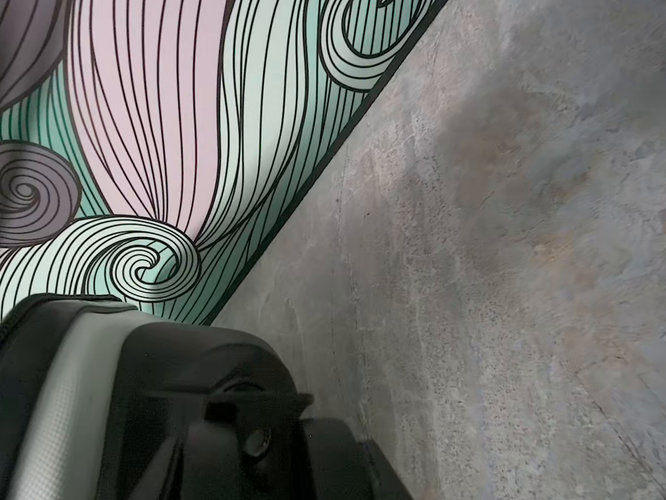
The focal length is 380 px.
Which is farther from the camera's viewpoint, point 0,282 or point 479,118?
point 0,282

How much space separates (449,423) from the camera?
214 millimetres

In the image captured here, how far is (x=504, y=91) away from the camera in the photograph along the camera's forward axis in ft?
0.833

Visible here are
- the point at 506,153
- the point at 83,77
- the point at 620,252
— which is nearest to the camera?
the point at 620,252

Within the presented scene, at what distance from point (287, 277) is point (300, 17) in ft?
0.676

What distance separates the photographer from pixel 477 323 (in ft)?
0.723

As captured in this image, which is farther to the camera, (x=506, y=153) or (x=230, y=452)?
(x=506, y=153)

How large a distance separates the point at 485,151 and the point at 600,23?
7.7cm

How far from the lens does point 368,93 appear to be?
37.2 cm

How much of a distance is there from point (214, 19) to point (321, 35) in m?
0.092

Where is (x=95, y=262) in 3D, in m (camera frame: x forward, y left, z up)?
(0.370, 0.257, -0.013)

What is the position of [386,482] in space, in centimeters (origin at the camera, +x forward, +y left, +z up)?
(7.3, -0.9, -3.9)

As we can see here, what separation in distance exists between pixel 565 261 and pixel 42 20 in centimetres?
35.7

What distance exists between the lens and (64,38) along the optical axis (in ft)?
0.824

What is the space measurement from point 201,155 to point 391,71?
189 mm

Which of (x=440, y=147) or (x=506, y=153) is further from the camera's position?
(x=440, y=147)

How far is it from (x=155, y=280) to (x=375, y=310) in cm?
27.6

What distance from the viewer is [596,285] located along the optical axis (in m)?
0.193

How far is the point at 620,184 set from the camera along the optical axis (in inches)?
7.85

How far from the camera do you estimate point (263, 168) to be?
0.382 metres

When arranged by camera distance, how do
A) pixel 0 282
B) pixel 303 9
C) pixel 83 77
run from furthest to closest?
pixel 0 282
pixel 303 9
pixel 83 77

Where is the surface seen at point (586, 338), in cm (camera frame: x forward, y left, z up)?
(18.9, -10.7, -3.6)

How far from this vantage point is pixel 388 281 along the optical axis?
26.7cm
